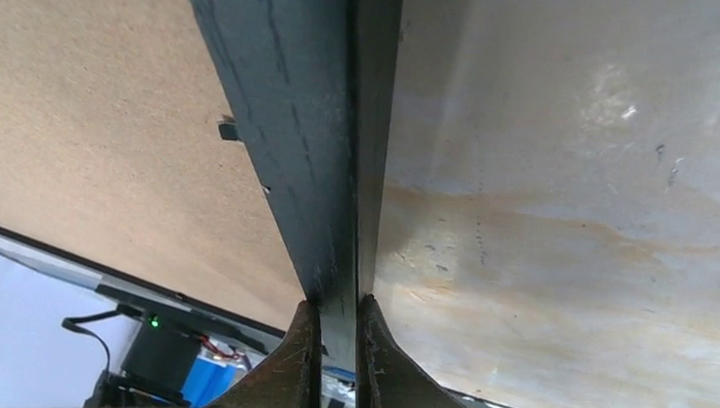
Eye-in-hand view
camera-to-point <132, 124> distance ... 11 centimeters
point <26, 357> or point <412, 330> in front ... point <412, 330>
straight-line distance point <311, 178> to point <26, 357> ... 77 centimeters
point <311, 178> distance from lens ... 8 centimeters
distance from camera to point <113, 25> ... 8 centimeters
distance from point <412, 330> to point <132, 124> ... 13 centimeters
